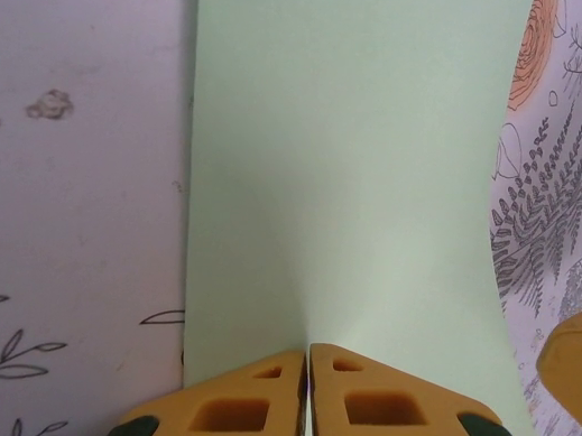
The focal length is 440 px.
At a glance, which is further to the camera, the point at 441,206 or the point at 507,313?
the point at 507,313

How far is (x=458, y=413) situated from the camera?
0.064m

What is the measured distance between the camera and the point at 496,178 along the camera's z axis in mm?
131

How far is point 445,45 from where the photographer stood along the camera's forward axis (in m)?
0.095

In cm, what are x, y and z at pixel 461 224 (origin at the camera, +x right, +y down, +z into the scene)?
(4.9, 0.2, 12.5)

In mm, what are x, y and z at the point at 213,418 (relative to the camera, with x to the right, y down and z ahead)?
(-13, 33, 73)

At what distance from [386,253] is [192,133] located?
5.9 centimetres

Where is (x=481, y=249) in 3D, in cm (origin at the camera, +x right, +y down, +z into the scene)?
(6.1, 1.0, 14.0)

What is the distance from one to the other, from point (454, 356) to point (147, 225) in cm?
12.2

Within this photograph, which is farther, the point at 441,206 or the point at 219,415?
the point at 441,206

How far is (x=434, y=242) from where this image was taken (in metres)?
0.118

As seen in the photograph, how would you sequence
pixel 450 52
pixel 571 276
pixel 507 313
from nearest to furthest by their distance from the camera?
pixel 450 52, pixel 507 313, pixel 571 276

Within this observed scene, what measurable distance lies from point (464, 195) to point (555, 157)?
6.4 centimetres

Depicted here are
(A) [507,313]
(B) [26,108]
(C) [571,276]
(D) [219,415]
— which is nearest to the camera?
(B) [26,108]

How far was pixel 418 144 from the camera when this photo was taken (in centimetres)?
9.9

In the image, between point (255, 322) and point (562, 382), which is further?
point (562, 382)

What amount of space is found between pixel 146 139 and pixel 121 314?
0.99 inches

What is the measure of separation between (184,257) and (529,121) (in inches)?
4.68

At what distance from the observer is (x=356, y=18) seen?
0.247 ft

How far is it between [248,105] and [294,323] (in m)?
0.045

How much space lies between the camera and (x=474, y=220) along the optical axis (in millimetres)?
131

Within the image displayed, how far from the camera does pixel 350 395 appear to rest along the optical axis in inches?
2.83

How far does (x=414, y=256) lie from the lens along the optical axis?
11.3 centimetres
